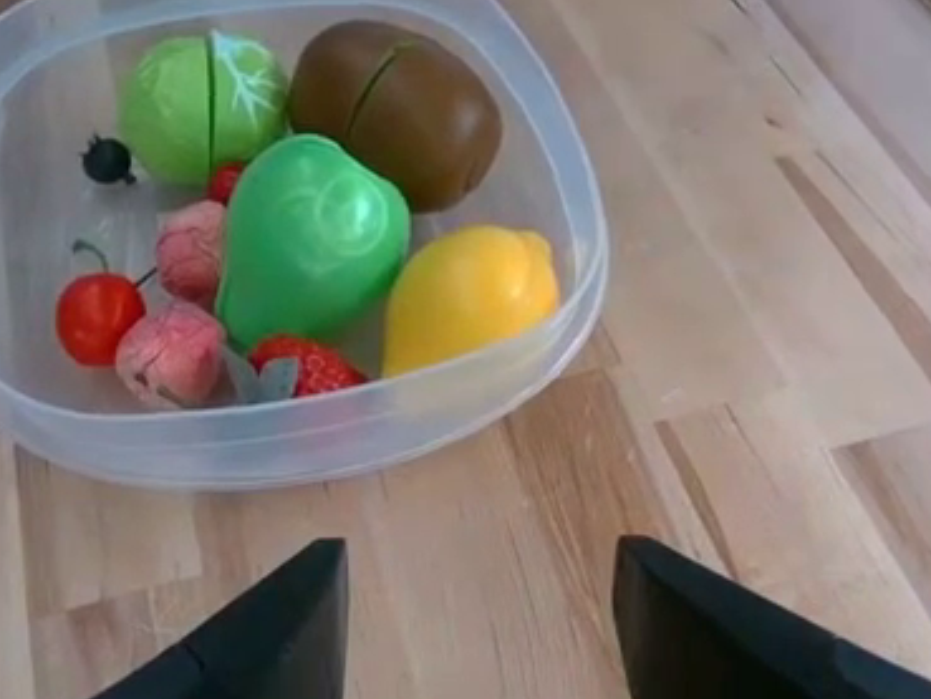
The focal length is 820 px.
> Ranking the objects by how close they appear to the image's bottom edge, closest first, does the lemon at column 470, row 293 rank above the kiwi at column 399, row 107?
Yes
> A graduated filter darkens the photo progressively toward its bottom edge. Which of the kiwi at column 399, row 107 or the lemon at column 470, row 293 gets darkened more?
The lemon
